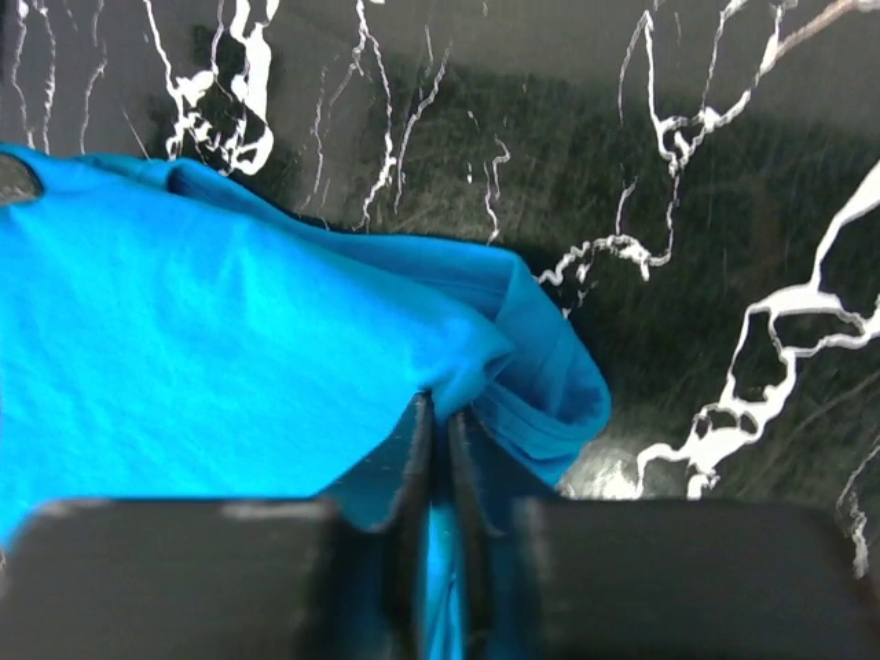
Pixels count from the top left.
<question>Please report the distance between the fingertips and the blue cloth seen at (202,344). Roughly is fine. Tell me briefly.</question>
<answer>approx 10 cm</answer>
